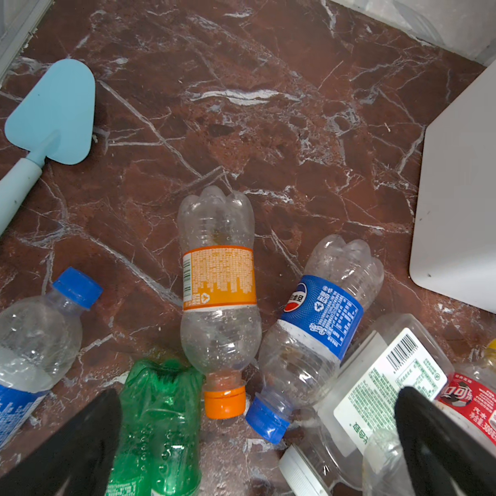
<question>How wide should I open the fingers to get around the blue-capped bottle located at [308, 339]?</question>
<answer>0.055 meters</answer>
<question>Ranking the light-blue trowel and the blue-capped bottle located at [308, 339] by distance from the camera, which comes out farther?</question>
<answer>the light-blue trowel</answer>
